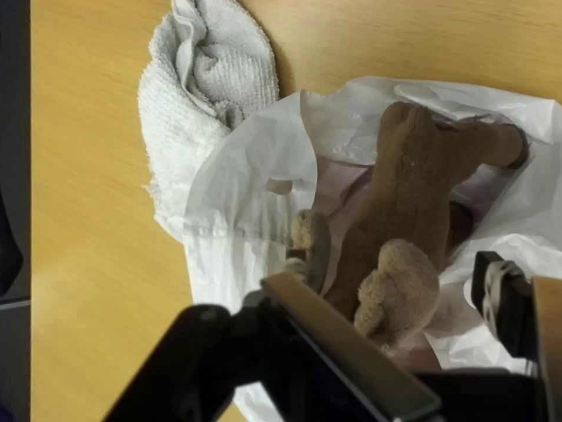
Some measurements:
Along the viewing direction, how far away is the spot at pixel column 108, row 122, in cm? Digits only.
52.7
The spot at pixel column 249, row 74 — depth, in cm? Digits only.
37.6
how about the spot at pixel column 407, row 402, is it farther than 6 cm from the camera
yes
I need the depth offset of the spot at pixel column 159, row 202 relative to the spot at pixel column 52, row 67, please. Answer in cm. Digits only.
-8.6
